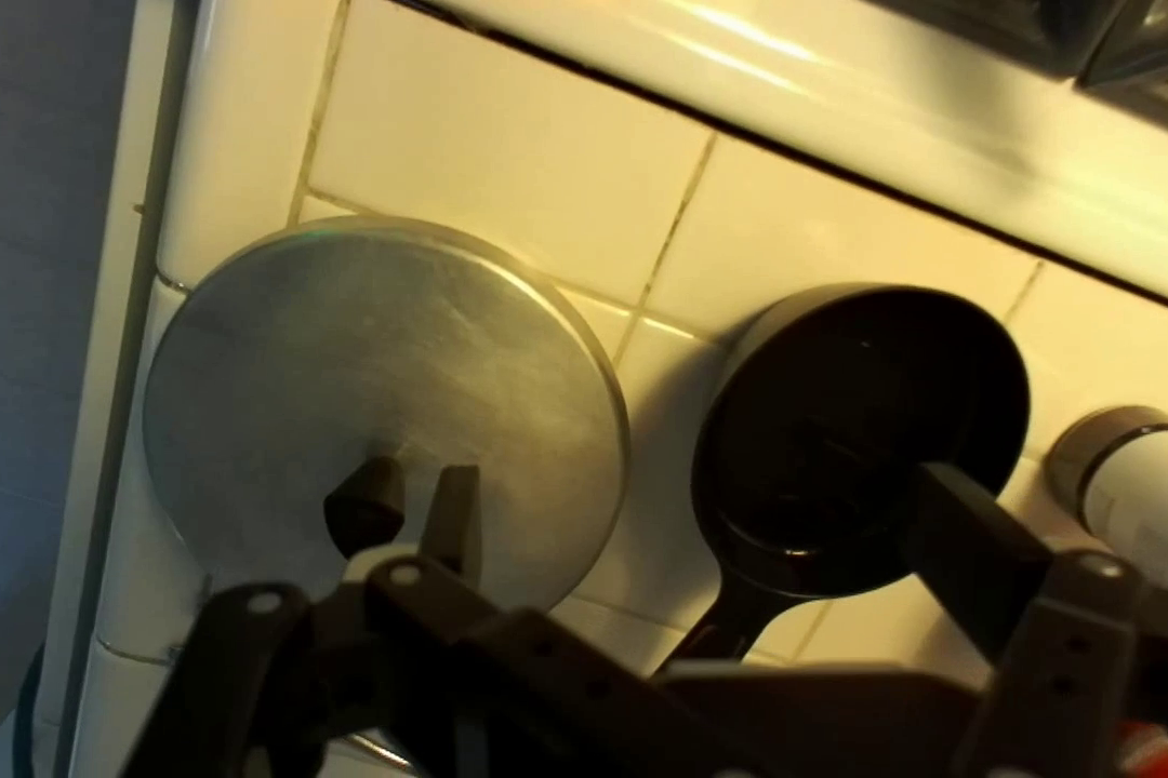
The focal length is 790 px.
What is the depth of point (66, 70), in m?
1.090
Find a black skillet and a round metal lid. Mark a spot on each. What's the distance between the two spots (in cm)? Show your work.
Black skillet: at (873, 387), depth ≈ 23.7 cm
Round metal lid: at (373, 341), depth ≈ 23.2 cm
Difference in the image plane ≈ 14.9 cm
Depth difference = 23.7 − 23.2 = 0.5 cm
Distance = √(difference in the image plane² + depth difference²) = √(14.9² + 0.5²) = 14.9 cm
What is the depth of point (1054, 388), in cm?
26.4
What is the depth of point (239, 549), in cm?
26.3
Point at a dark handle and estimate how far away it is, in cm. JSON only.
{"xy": [747, 606], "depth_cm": 24.1}
